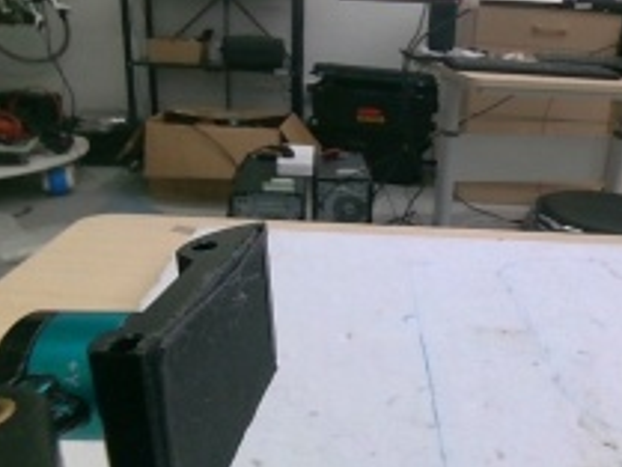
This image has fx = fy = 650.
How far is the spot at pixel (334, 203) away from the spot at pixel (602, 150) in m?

0.95 metres

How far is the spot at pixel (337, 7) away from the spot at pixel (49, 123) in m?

1.38 metres

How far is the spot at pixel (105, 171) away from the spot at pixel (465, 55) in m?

1.89 metres

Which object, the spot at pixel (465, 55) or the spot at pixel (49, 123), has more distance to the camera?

The spot at pixel (49, 123)

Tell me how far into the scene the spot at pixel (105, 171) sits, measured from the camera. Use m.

3.05 metres

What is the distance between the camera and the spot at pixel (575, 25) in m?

2.48 metres

